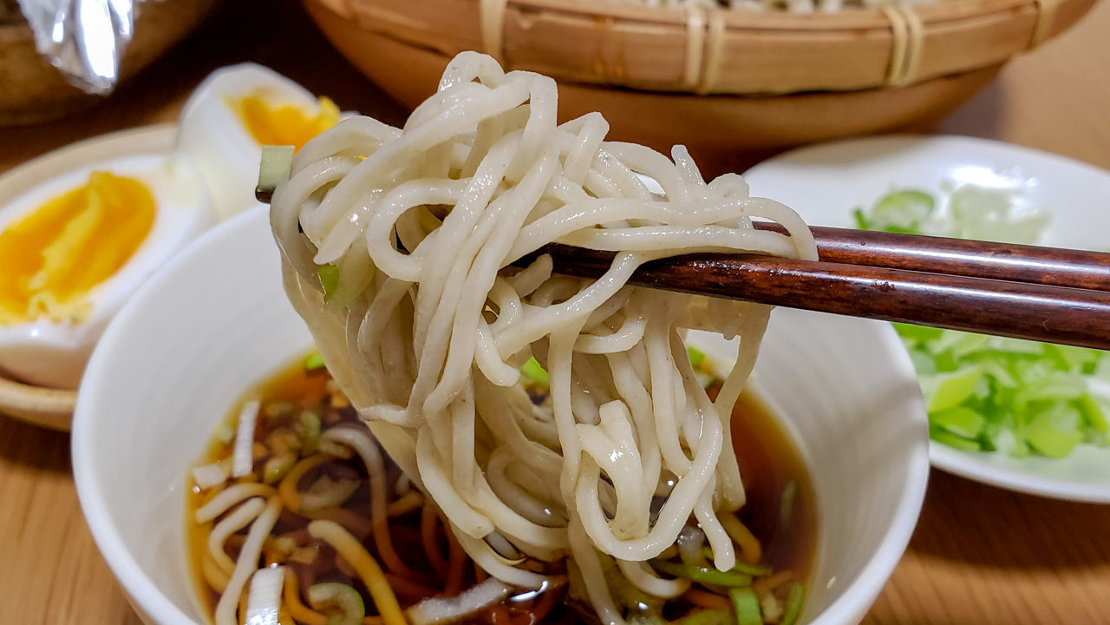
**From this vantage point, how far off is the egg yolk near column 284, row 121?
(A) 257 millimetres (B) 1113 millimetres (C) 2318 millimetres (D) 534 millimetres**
(A) 257 millimetres

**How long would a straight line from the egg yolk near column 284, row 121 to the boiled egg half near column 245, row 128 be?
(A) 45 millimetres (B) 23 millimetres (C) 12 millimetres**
(C) 12 millimetres

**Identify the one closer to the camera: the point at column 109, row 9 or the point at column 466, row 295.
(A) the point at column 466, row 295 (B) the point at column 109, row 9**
(A) the point at column 466, row 295

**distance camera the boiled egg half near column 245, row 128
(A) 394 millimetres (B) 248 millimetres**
(B) 248 millimetres

